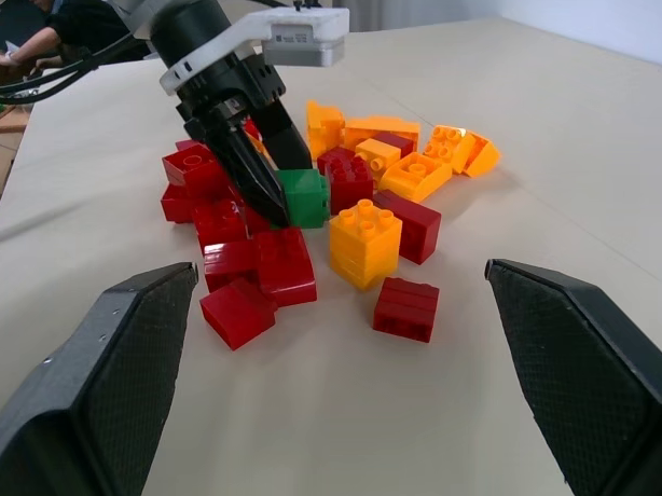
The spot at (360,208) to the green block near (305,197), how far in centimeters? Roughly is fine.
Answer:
5
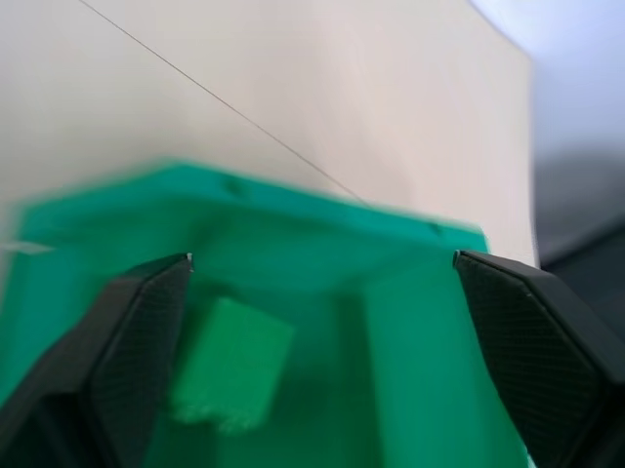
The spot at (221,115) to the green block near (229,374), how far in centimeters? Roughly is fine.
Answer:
15
